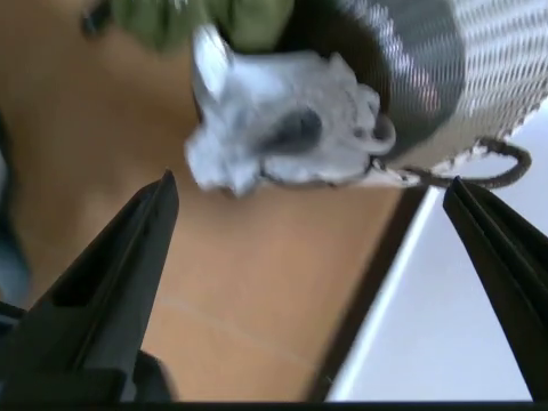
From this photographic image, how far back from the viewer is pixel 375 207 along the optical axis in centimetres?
88.2

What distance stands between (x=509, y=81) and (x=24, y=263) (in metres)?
0.804

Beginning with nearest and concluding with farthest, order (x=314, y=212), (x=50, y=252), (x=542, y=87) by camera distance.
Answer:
1. (x=542, y=87)
2. (x=50, y=252)
3. (x=314, y=212)

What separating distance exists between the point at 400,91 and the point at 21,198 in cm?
67.5

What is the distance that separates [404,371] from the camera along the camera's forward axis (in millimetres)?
762

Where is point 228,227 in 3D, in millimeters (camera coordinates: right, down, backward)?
(-87, 44, -740)

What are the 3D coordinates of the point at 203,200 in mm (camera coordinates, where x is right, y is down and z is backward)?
(-132, -10, -718)

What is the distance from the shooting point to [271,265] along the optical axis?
78.6 cm

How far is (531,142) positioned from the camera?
2.492ft

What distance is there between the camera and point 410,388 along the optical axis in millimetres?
733

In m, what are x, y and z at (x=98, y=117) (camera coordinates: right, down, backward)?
(-0.290, -0.147, -0.628)

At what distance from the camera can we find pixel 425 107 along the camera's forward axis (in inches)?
25.52

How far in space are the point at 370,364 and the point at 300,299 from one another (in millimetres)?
221

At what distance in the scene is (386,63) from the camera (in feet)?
2.278

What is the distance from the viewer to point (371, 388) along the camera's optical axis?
806 mm

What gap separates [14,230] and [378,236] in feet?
2.398

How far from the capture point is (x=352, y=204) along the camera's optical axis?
860 mm

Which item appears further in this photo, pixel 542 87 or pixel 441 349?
pixel 441 349

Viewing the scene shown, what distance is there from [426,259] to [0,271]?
32.05 inches

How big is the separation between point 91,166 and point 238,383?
52.4cm

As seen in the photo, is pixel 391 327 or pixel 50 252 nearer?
pixel 50 252

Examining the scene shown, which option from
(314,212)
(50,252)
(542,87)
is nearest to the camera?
(542,87)

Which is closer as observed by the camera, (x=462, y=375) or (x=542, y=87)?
(x=542, y=87)
